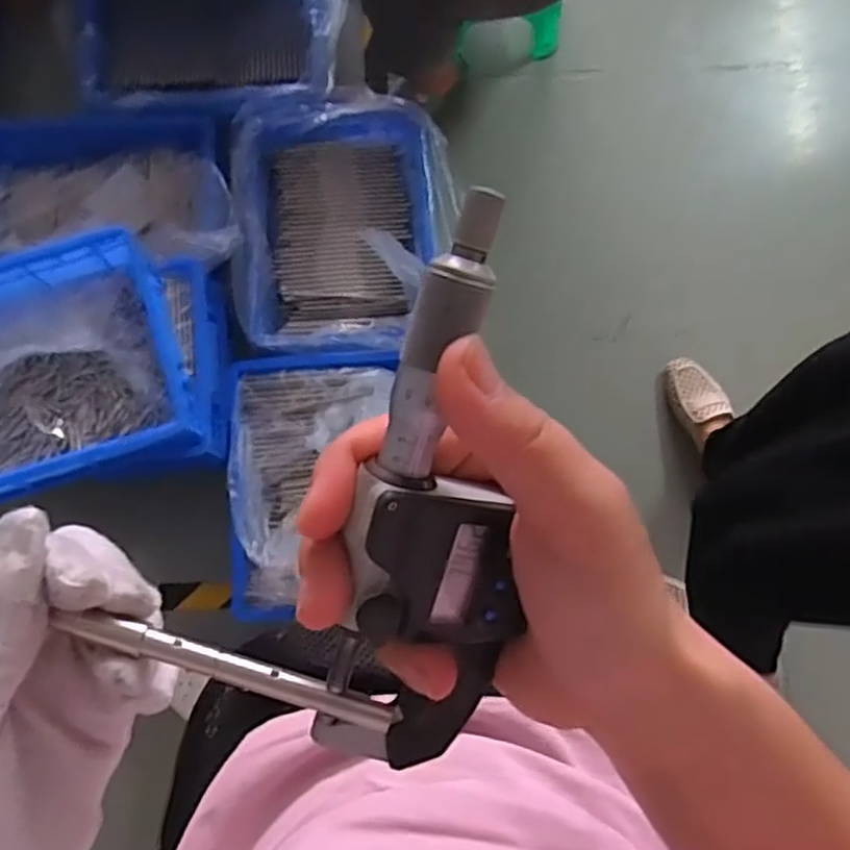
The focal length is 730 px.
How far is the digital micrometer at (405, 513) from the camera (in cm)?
19.1
